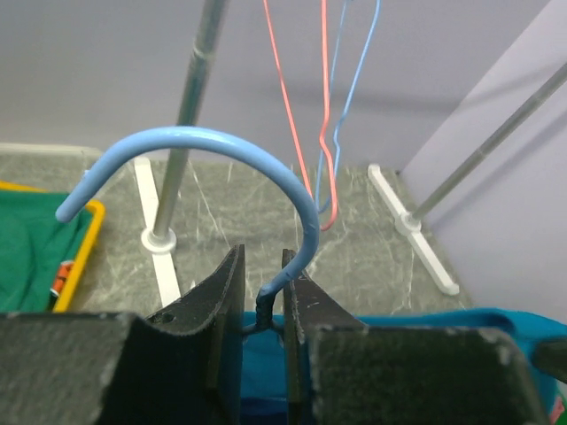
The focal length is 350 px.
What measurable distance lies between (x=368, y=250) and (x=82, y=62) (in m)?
0.629

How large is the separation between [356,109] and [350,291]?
39.5cm

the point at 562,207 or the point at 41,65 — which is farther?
the point at 562,207

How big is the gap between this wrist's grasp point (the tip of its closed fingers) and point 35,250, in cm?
43.9

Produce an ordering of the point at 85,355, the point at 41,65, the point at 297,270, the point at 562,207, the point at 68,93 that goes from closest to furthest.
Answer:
the point at 85,355 → the point at 297,270 → the point at 41,65 → the point at 68,93 → the point at 562,207

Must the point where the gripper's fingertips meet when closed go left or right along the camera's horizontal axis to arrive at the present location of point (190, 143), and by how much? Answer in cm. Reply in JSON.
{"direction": "left", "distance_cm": 1.7}

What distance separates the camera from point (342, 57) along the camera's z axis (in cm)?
65.1

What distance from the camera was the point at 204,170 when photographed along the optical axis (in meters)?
0.728

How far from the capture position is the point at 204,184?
27.73 inches

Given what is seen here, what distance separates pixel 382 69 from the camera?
695mm

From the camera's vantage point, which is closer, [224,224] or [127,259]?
[127,259]

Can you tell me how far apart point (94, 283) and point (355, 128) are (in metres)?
0.621

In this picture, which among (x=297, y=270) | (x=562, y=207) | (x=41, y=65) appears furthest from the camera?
(x=562, y=207)

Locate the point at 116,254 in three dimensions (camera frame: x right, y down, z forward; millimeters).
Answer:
(-266, 64, 553)

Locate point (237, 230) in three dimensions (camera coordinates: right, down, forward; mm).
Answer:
(-85, 30, 664)

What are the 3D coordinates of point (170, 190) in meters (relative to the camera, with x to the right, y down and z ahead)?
(-0.152, -0.033, 0.471)

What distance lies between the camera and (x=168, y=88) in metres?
0.609

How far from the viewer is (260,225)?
69.1 cm

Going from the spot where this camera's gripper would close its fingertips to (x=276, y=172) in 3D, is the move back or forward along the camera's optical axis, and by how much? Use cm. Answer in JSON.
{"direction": "back", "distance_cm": 5.8}

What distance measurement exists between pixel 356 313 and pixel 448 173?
0.453m

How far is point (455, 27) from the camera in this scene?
660 mm

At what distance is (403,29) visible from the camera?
2.088ft

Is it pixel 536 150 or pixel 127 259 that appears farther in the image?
pixel 536 150

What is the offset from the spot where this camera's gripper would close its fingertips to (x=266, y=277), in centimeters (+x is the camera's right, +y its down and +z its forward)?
(-2.3, 9.5, 47.4)

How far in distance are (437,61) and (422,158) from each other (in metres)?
0.279

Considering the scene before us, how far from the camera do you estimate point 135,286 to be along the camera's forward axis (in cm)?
53.3

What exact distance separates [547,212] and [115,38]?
0.818 metres
